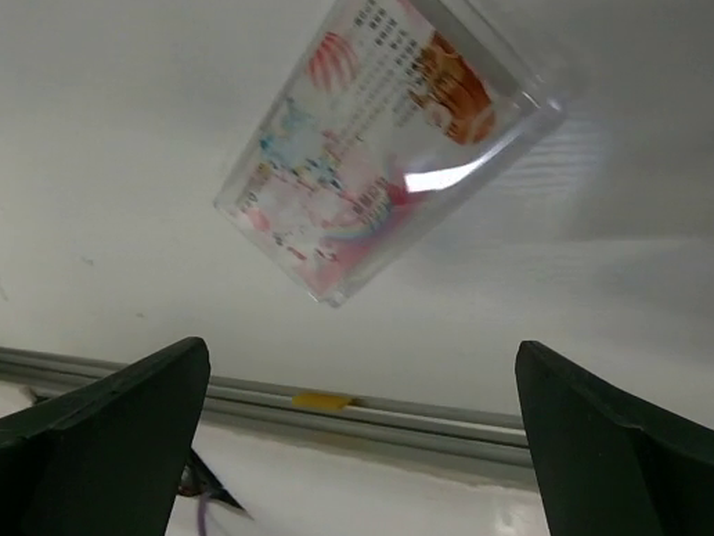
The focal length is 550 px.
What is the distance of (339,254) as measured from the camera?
0.193m

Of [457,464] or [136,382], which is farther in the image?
[457,464]

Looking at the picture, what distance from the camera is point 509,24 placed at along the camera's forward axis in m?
0.135

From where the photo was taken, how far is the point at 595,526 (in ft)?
0.302

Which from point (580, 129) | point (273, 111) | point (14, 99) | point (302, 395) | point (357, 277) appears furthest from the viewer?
point (302, 395)

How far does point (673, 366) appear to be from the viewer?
6.81 inches

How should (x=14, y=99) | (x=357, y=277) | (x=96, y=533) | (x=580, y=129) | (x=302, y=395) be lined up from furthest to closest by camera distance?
(x=302, y=395)
(x=14, y=99)
(x=357, y=277)
(x=580, y=129)
(x=96, y=533)

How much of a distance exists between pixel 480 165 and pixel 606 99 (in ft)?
0.117

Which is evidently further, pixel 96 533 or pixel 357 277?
pixel 357 277

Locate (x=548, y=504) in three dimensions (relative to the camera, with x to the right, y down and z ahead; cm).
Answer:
(4.3, 5.3, 11.8)

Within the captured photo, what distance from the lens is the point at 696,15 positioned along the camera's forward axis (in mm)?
116

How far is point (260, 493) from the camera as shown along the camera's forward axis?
1.285 feet

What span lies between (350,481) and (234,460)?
99 millimetres

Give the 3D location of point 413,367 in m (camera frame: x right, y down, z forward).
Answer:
(0.024, 0.043, 0.234)

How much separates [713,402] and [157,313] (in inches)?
10.48

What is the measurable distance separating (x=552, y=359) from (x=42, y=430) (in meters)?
0.101

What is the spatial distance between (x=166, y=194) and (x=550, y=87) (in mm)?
166

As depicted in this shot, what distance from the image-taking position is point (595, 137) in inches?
5.58

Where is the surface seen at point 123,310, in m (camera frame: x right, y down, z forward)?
(-0.136, 0.025, 0.322)

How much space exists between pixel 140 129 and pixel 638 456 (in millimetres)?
210

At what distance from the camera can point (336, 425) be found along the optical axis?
305 mm

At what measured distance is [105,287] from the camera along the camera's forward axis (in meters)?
0.315

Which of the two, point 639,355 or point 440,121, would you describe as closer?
point 440,121
